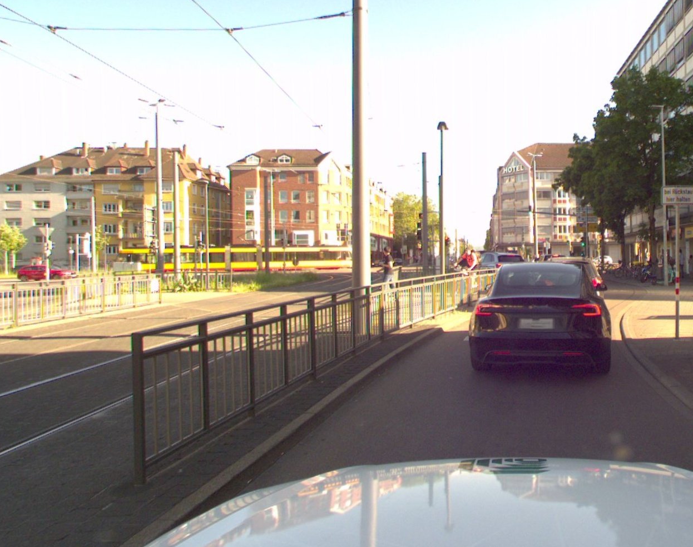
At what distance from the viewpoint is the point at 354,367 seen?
23.1ft

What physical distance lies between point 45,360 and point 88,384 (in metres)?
2.25

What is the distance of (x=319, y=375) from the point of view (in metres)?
6.73

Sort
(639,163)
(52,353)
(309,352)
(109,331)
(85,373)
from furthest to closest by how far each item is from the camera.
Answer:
(639,163) → (109,331) → (52,353) → (85,373) → (309,352)

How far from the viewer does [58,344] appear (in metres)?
11.0

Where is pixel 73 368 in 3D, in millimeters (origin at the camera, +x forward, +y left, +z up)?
(8554, 3407, -1239)

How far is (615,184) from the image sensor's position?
2461 cm

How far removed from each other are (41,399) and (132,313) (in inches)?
403

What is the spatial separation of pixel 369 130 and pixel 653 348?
21.0 feet

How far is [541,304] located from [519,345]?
0.55 metres

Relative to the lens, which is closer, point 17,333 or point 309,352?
point 309,352

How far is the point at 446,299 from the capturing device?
12574mm

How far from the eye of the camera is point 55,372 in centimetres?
834

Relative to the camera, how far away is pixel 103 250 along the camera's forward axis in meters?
83.3

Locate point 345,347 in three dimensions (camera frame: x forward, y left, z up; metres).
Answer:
(7.77, -0.08, -1.00)

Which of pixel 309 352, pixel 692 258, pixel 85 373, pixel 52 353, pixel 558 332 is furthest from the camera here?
pixel 692 258

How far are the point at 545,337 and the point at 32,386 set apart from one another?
6142 mm

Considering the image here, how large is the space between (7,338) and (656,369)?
11723mm

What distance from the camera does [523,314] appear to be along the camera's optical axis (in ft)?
20.3

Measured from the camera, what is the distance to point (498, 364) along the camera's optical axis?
20.7 ft

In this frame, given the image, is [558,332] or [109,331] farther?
[109,331]

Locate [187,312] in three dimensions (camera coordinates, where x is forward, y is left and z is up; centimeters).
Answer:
(1656, 399, -102)

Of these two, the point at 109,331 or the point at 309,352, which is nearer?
the point at 309,352
